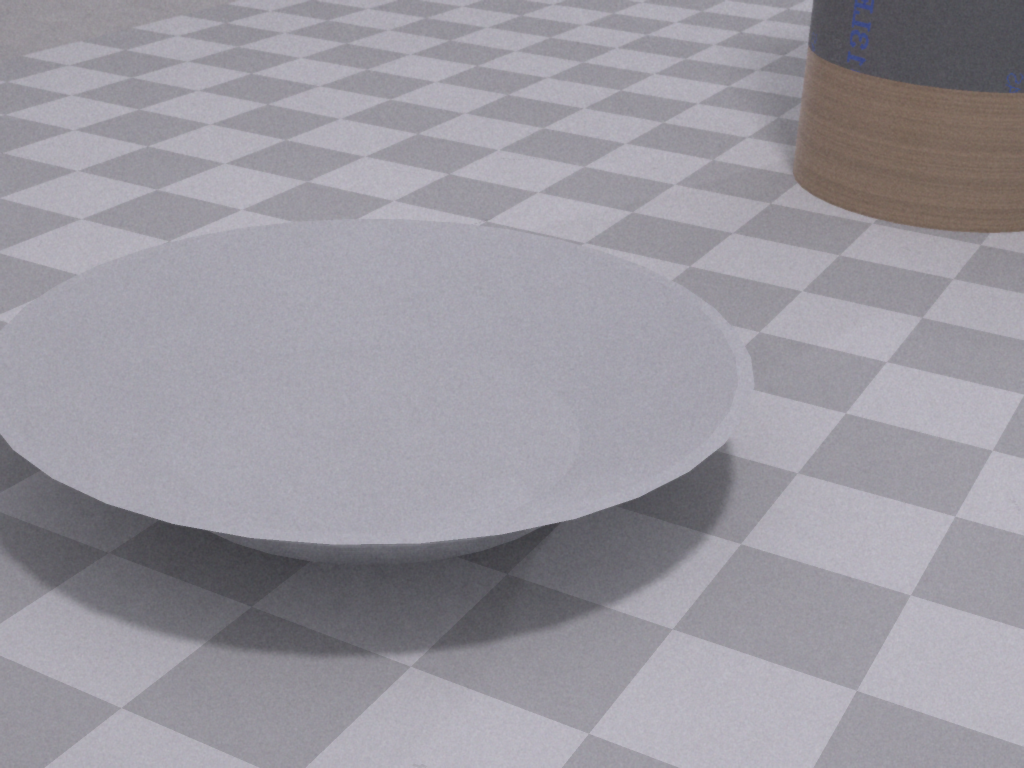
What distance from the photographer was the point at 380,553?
0.244m

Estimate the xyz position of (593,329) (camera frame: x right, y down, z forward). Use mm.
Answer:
(17, -12, 316)

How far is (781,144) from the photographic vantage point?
19.35 inches

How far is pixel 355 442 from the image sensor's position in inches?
11.21

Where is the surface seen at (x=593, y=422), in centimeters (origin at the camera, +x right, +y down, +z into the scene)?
(1.6, 0.8, 29.3)

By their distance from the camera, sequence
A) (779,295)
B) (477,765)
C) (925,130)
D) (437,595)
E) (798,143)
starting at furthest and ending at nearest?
(798,143)
(925,130)
(779,295)
(437,595)
(477,765)

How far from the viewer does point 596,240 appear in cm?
40.2

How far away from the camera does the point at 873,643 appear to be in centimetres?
23.8

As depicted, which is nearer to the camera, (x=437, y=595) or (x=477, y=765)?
(x=477, y=765)

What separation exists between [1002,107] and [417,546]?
0.796 ft

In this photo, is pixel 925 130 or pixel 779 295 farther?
pixel 925 130

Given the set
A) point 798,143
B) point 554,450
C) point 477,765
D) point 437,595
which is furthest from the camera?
point 798,143

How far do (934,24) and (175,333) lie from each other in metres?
0.221

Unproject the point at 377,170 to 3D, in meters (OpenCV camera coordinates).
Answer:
(-0.041, -0.065, 0.451)

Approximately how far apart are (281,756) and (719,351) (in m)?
0.123

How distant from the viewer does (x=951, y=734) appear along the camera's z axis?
0.218m

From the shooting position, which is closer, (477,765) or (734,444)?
(477,765)

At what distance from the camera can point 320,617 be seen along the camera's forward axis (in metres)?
0.239

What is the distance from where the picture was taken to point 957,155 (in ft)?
1.346

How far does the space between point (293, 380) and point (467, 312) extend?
0.044 metres

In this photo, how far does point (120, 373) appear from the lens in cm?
29.3

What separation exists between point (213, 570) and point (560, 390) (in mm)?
88

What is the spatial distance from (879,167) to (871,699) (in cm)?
22.9
